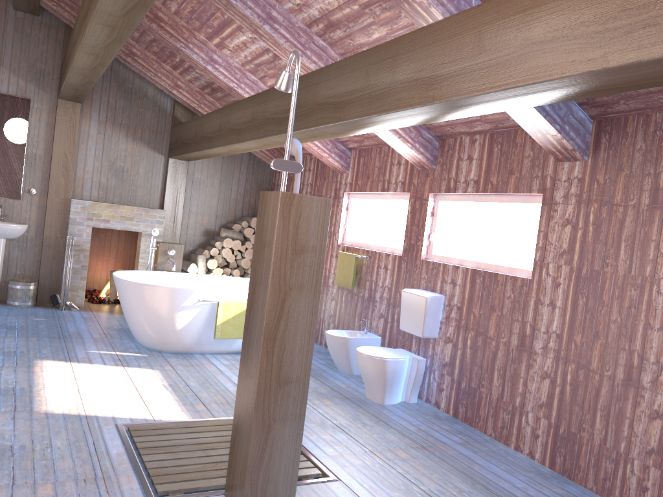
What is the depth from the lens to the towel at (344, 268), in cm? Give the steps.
Edges: (348, 252), (343, 287)
Actual size across the line of sight ≈ 36.3 cm
Size in the image = √((348 - 343)² + (287 - 252)²) = 35 px
Focal length ≈ 570 px
Distance from the camera = focal length · actual size / size in the image = 570 · 36.3 / 35 = 591.2 cm
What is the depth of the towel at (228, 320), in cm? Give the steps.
Edges: (230, 301), (230, 339)
Actual size across the line of sight ≈ 35.0 cm
Size in the image = 339 - 301 = 38 px
Distance from the camera = focal length · actual size / size in the image = 570 · 35.0 / 38 = 525.0 cm
